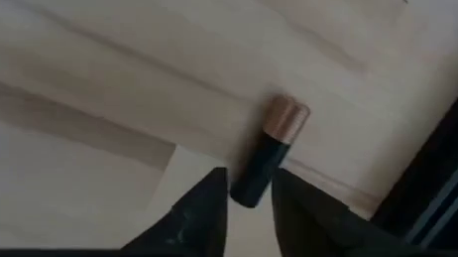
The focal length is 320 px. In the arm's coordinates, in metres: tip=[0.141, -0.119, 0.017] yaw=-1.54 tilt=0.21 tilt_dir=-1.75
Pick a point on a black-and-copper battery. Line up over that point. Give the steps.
Black-and-copper battery: pixel (288, 112)
Where the gripper would land: (226, 140)
Offset right in the picture ≈ 0.025 m
Offset up in the picture ≈ 0.012 m
Picture right, in the arm's axes = (cos(yaw), sin(yaw)) = (cos(-1.54), sin(-1.54)) = (0.031, -1.000)
Picture up, in the arm's axes = (-sin(yaw), cos(yaw)) = (1.000, 0.031)
Move = offset right * picture right + offset up * picture up = 0.025 * (0.031, -1.000) + 0.012 * (1.000, 0.031) = (0.013, -0.025) m
New position = tip + move = (0.141, -0.119) + (0.013, -0.025) = (0.154, -0.144) m
Distance to move = sqrt(0.013^2 + (-0.025)^2) = 0.028 m
Lined up to begin with (within 0.02 m)? 0.028 >= 0.02, so no
